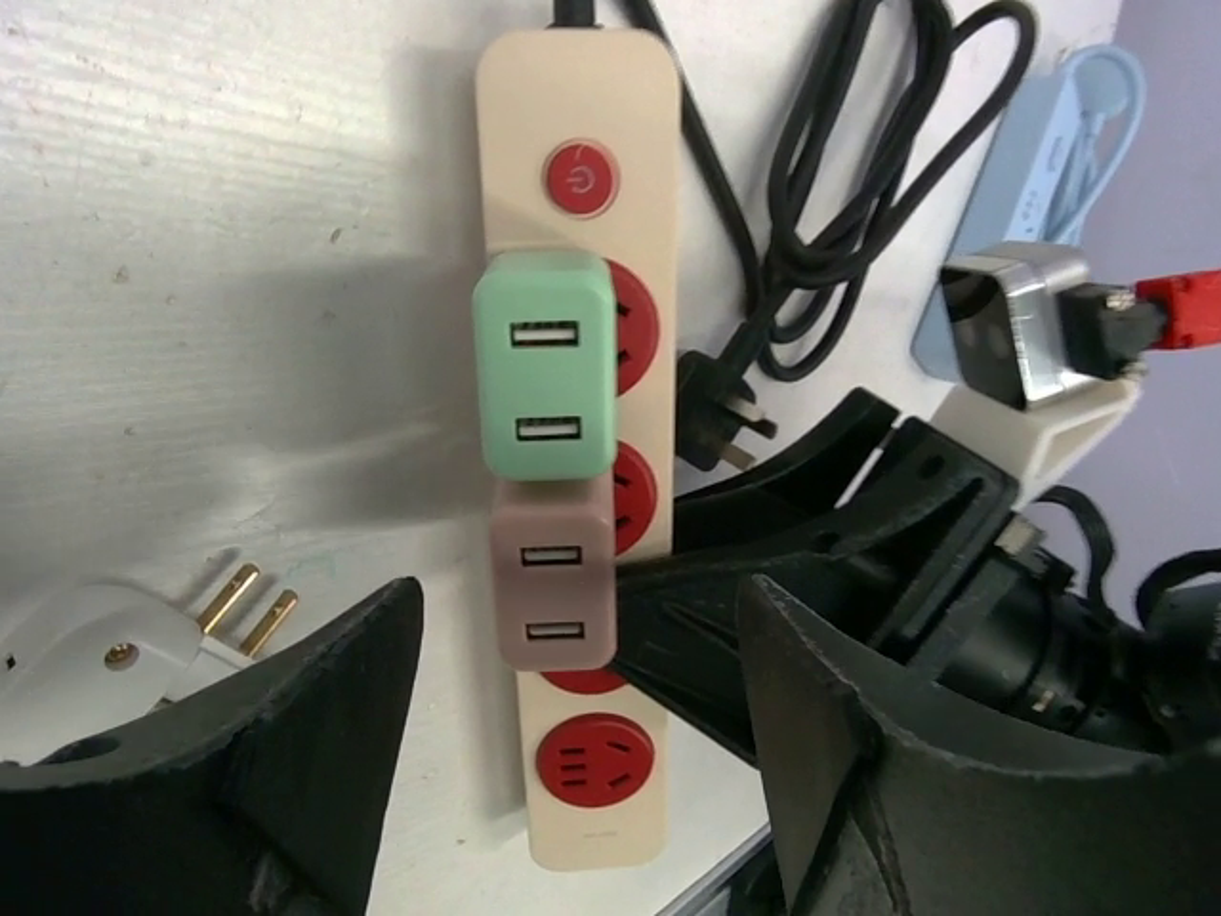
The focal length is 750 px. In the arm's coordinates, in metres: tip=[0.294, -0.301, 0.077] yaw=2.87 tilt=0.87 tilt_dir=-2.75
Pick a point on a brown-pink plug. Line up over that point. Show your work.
Brown-pink plug: at (556, 598)
Where the gripper would land: (552, 571)
Offset right in the picture ≈ 0.001 m
Offset up in the picture ≈ -0.007 m
Picture right, in the arm's axes = (cos(yaw), sin(yaw)) = (cos(2.87), sin(2.87)) = (-0.963, 0.268)
Picture up, in the arm's axes = (-sin(yaw), cos(yaw)) = (-0.268, -0.963)
Move = offset right × picture right + offset up × picture up = 0.001 × (-0.963, 0.268) + (-0.007) × (-0.268, -0.963) = (0.001, 0.007) m
New position = tip + move = (0.294, -0.301) + (0.001, 0.007) = (0.295, -0.294) m
Distance to move = √(0.001² + 0.007²) = 0.007 m
Lined up before the move (within 0.02 m)? 0.007 < 0.02, so yes
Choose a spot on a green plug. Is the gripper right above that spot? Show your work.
Green plug: at (544, 392)
Where the gripper would land: (552, 571)
Offset right in the picture ≈ 0.000 m
Offset up in the picture ≈ 0.037 m
Picture right, in the arm's axes = (cos(yaw), sin(yaw)) = (cos(2.87), sin(2.87)) = (-0.963, 0.268)
Picture up, in the arm's axes = (-sin(yaw), cos(yaw)) = (-0.268, -0.963)
Move = offset right × picture right + offset up × picture up = 0.000 × (-0.963, 0.268) + 0.037 × (-0.268, -0.963) = (-0.010, -0.036) m
New position = tip + move = (0.294, -0.301) + (-0.010, -0.036) = (0.284, -0.337) m
Distance to move = √((-0.010)² + (-0.036)²) = 0.037 m
Lined up (within 0.02 m)? 0.037 ≥ 0.02, so no
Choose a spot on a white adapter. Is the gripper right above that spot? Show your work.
White adapter: at (117, 659)
Where the gripper would land: (552, 571)
Offset right in the picture ≈ -0.071 m
Offset up in the picture ≈ -0.014 m
Picture right, in the arm's axes = (cos(yaw), sin(yaw)) = (cos(2.87), sin(2.87)) = (-0.963, 0.268)
Picture up, in the arm's axes = (-sin(yaw), cos(yaw)) = (-0.268, -0.963)
Move = offset right × picture right + offset up × picture up = -0.071 × (-0.963, 0.268) + (-0.014) × (-0.268, -0.963) = (0.072, -0.006) m
New position = tip + move = (0.294, -0.301) + (0.072, -0.006) = (0.366, -0.307) m
Distance to move = √(0.072² + (-0.006)²) = 0.072 m
Lined up (within 0.02 m)? 0.072 ≥ 0.02, so no
